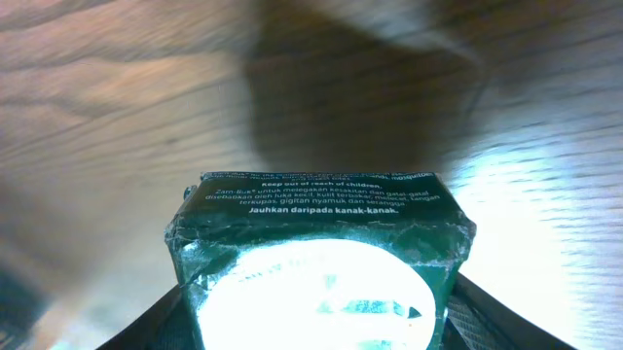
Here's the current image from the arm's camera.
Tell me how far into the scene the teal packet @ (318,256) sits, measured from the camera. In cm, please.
6.0 cm.

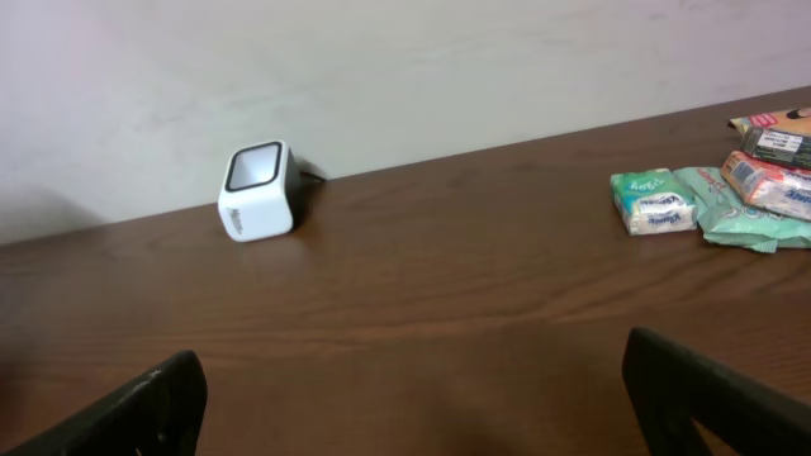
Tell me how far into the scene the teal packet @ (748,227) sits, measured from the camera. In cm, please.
31.5 cm.

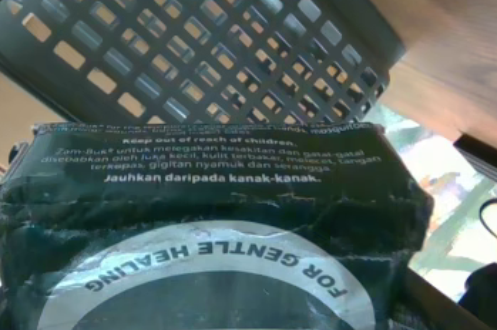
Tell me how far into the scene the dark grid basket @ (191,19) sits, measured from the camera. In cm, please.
40.9 cm.

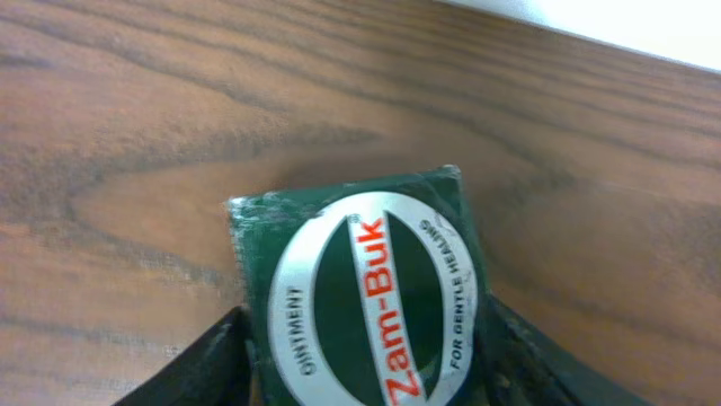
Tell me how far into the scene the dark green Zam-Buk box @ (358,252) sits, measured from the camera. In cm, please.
8.2 cm.

